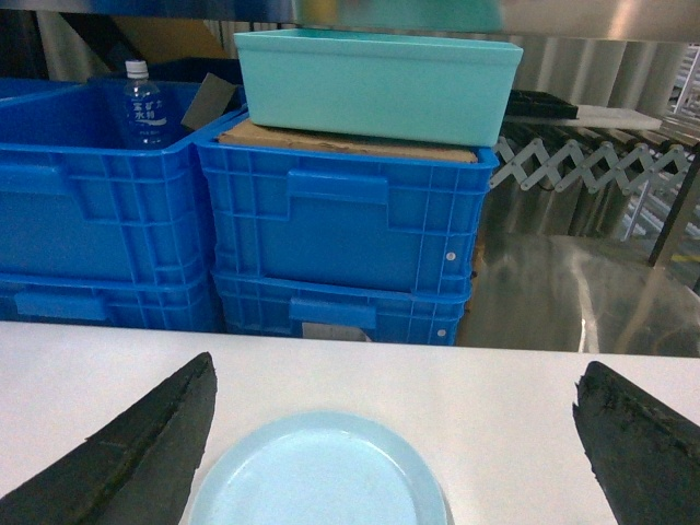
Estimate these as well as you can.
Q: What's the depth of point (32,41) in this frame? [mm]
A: 1055 mm.
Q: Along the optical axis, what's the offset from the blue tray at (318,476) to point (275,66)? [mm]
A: 136 mm.
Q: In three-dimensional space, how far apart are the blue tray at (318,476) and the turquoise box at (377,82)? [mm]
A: 397 mm.
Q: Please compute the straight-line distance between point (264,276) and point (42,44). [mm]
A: 1042 mm.
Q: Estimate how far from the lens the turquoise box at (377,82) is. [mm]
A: 479 mm.
